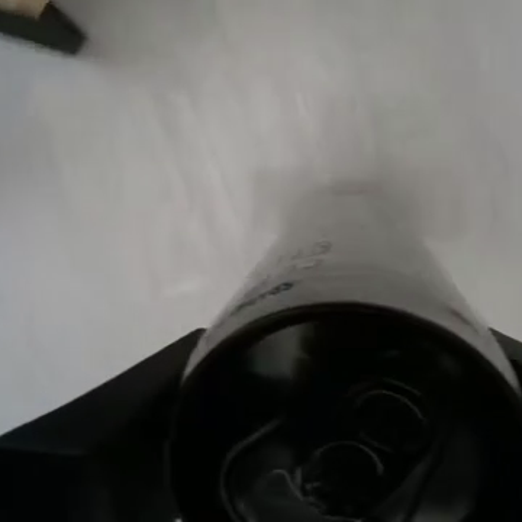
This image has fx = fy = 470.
What's the depth of the can located at 350,419 in this frame?
A: 0.017 meters
B: 0.073 meters
C: 0.036 meters
=> B
